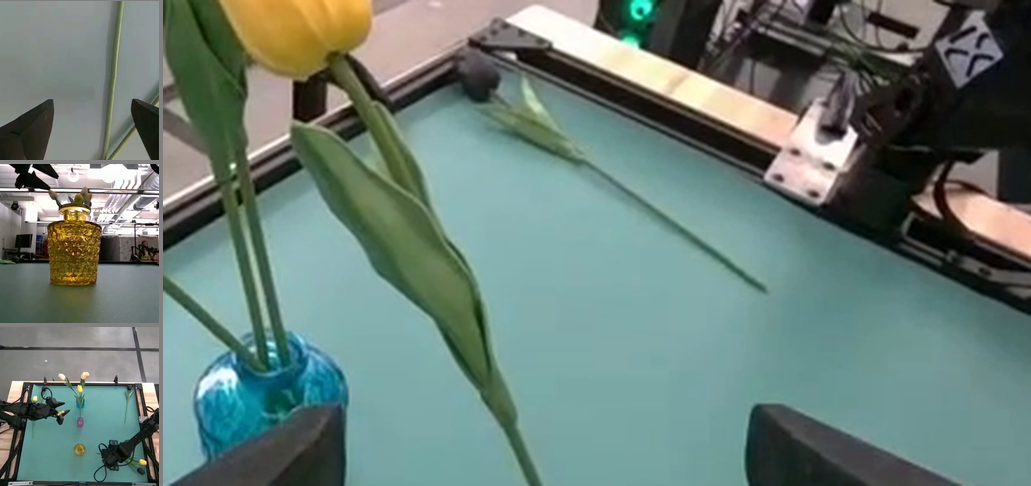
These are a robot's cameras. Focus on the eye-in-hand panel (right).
[INFO] the point at column 917, row 364 z distance from camera (m): 0.549
[INFO] the point at column 502, row 141 distance from lens (m): 0.638
[INFO] the point at column 683, row 130 depth from viewpoint (m): 0.713
[INFO] measured depth of the point at column 485, row 19 (m): 2.890
[INFO] the point at column 485, row 19 ↔ the point at column 681, row 330 distance (m): 2.576
[INFO] the point at column 681, row 330 camera distance (m): 0.519
[INFO] excess range of the point at column 491, row 5 relative to the point at column 1003, row 96 (m): 2.457
[INFO] true distance the point at column 491, row 5 to the point at column 683, row 130 (m): 2.485
